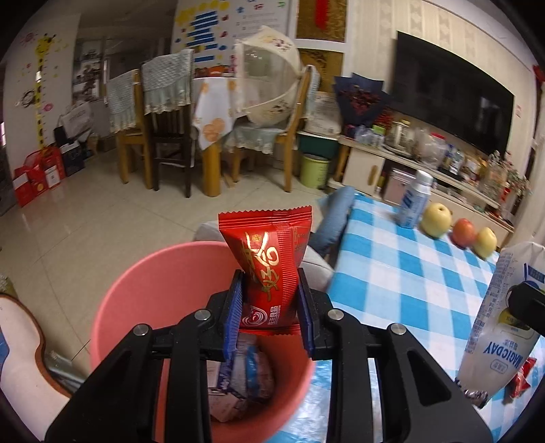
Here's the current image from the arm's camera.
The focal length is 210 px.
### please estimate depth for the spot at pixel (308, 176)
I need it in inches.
About 61.3in.

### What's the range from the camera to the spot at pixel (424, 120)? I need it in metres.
About 1.118m.

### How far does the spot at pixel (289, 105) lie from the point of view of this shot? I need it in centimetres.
About 113.3cm.

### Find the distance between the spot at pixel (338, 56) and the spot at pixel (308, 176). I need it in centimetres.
About 103.9cm.

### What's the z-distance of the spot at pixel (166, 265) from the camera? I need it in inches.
About 8.7in.

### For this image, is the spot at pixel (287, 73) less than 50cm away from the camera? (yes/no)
No.

